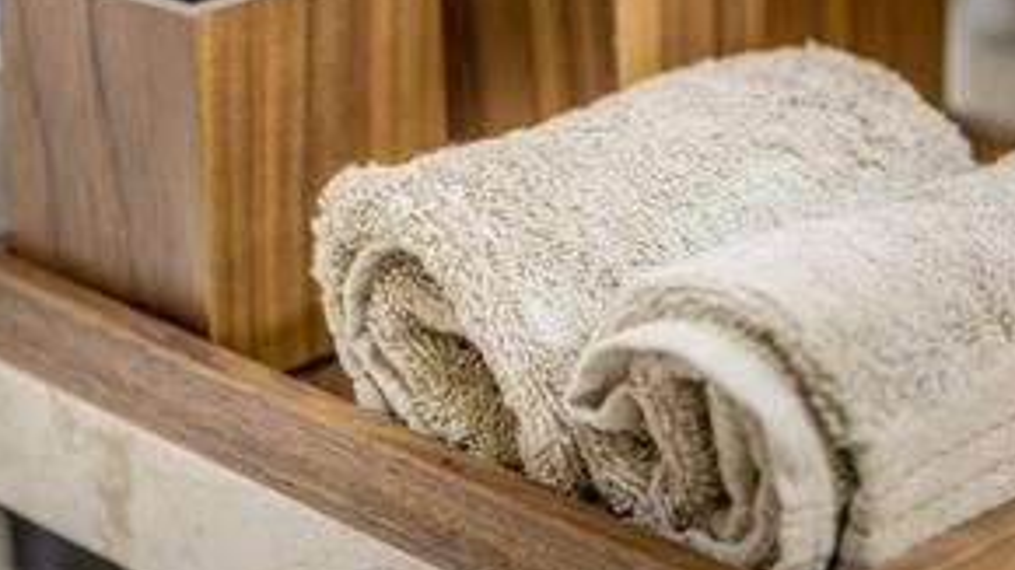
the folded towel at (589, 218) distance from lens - 104.0cm
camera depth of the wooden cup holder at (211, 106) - 108.3cm
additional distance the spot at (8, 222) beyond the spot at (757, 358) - 22.0cm
